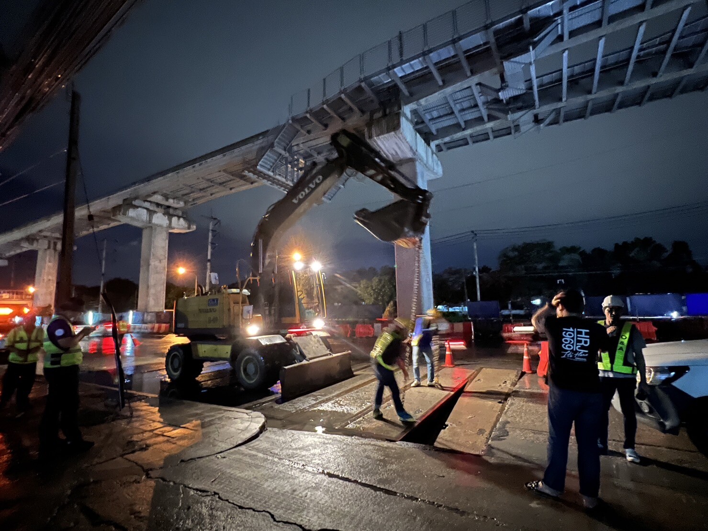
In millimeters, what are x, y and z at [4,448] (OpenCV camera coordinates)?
(-4331, 2263, 4422)

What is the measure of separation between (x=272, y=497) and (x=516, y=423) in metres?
3.66

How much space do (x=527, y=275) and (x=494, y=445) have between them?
43.6 meters

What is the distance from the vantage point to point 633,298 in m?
19.6

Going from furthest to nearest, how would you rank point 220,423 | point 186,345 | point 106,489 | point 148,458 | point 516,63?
point 516,63 → point 186,345 → point 220,423 → point 148,458 → point 106,489

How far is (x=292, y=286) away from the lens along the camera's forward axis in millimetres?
8789

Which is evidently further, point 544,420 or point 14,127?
point 14,127

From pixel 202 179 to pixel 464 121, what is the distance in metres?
15.7

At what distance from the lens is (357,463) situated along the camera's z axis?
3805 mm

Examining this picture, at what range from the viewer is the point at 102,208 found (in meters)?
26.3

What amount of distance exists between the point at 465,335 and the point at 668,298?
1099 centimetres

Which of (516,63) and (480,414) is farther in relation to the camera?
(516,63)

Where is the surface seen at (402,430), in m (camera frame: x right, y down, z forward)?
(0.69, 2.36, 5.11)

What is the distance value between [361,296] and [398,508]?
47154mm

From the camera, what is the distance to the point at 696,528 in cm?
263

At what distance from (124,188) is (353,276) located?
54312mm

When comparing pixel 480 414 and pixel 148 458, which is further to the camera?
pixel 480 414

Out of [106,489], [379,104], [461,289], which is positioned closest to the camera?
[106,489]

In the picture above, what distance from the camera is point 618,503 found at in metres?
2.94

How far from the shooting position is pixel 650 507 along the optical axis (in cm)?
288

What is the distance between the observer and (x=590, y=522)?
8.79ft

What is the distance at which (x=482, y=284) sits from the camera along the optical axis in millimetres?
49000

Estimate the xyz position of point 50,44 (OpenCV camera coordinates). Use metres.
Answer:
(-5.31, -3.87, 6.25)
